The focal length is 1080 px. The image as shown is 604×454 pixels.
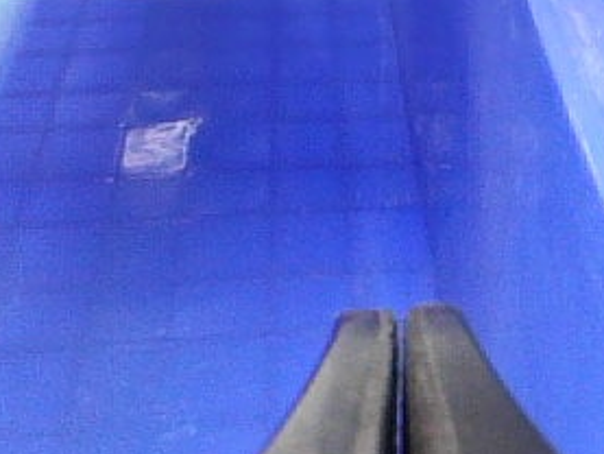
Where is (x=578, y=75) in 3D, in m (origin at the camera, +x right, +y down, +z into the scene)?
(0.048, -0.026, 0.182)

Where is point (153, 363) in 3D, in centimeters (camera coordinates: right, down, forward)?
(-4.8, 4.4, 36.5)

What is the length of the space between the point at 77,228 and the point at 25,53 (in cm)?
13.6

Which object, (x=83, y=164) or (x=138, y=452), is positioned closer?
(x=138, y=452)

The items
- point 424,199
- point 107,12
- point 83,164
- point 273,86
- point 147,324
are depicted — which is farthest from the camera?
point 107,12

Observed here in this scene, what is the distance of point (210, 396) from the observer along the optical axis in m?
0.354

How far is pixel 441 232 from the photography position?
1.177ft

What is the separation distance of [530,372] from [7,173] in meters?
0.286

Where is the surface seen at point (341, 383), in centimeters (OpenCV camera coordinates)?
(0.4, 1.4, 9.9)

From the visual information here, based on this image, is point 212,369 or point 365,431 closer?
point 365,431

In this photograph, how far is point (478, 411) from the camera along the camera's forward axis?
9.3 centimetres

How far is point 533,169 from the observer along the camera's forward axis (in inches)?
8.25

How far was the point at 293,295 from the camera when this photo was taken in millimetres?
385

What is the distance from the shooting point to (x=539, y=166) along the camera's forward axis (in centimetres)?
20.2

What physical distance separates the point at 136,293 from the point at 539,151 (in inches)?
8.60

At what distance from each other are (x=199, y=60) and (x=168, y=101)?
34 millimetres

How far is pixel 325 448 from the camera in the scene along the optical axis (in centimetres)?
8.8

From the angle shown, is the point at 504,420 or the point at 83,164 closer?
the point at 504,420

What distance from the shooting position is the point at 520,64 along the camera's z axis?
0.712 feet

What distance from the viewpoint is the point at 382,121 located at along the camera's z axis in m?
0.460

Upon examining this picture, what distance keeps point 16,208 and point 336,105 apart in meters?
0.139

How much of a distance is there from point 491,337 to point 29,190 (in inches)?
9.35

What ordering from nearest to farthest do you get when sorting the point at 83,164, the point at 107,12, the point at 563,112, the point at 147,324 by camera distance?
the point at 563,112 → the point at 147,324 → the point at 83,164 → the point at 107,12
